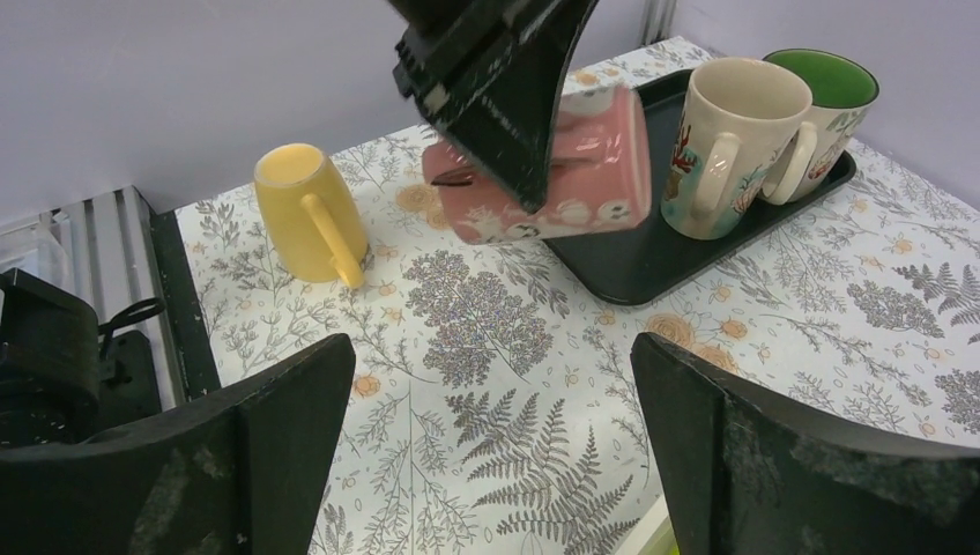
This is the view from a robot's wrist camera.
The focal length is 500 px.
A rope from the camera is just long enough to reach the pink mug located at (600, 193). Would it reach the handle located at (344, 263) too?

No.

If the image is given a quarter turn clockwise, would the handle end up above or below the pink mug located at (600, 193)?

Above.

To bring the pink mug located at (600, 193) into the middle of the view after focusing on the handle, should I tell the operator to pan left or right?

Right.

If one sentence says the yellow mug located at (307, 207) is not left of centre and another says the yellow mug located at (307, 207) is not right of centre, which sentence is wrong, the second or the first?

The first.

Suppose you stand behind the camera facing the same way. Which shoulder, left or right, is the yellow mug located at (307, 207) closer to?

Left.

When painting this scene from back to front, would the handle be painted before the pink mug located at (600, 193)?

Yes.

